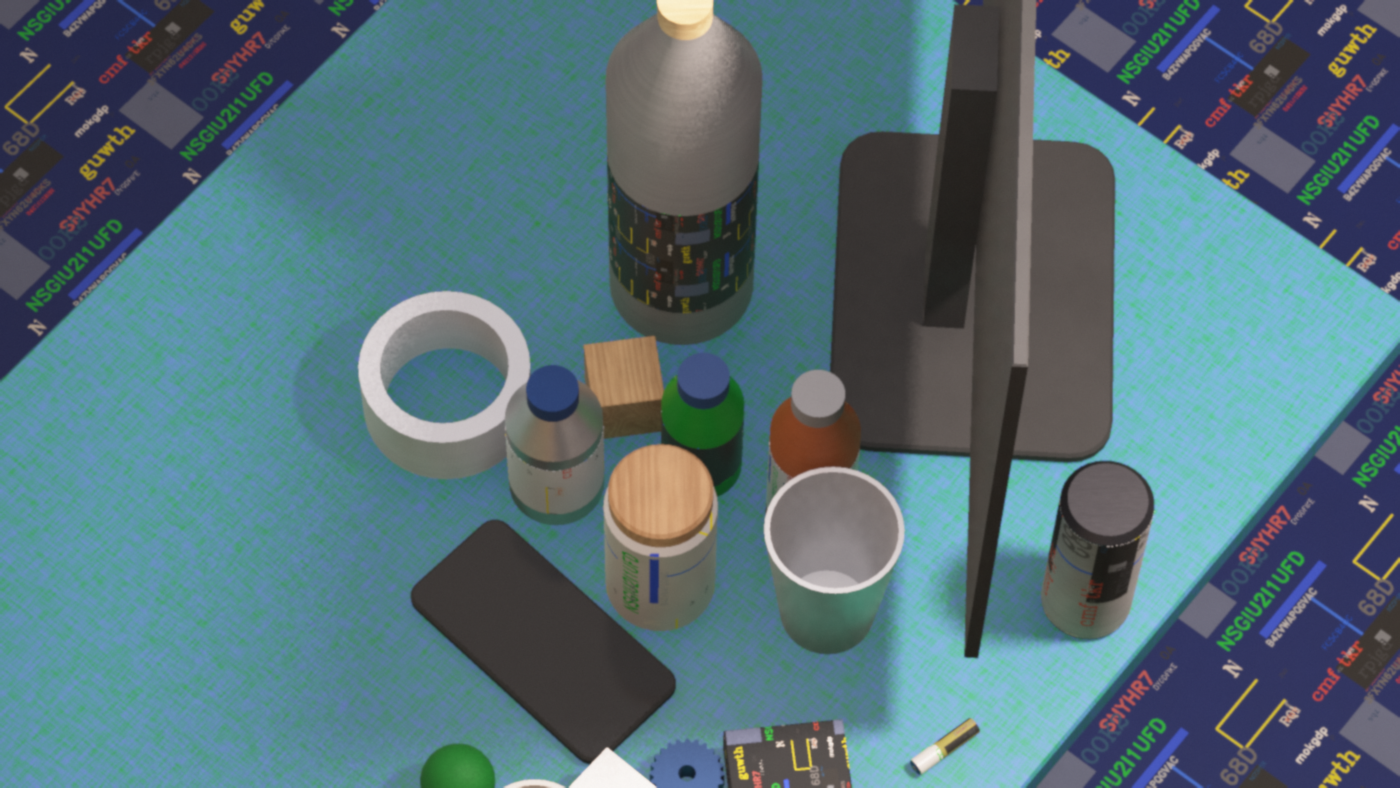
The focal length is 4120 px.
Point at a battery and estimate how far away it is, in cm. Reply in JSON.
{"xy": [945, 746], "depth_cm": 235.8}
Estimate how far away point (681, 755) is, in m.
2.35
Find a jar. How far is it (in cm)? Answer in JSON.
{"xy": [660, 538], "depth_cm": 229.1}
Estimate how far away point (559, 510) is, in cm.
241.5
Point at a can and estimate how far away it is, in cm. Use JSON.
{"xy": [1097, 549], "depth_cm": 229.1}
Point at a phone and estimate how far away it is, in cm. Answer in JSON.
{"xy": [543, 641], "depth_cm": 238.8}
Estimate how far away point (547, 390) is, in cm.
233.9
